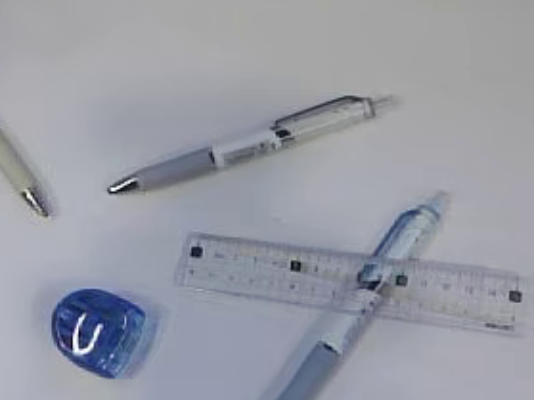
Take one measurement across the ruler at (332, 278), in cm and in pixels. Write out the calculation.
Real size ≈ 16.2 cm
Endpoints: (180, 258), (526, 305)
Size in pixels = √((526 - 180)² + (305 - 258)²) = 349 px
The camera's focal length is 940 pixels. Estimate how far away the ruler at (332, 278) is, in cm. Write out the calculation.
Distance from the camera = focal length · real size / size in pixels = 940 · 16.2 / 349 = 43.6 cm
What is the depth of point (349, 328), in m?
0.430
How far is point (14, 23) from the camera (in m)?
0.507
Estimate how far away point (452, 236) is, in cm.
44.6
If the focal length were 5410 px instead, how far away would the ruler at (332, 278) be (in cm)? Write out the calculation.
Distance from the camera = focal length · real size / size in pixels = 5410 · 16.2 / 349 = 251.1 cm
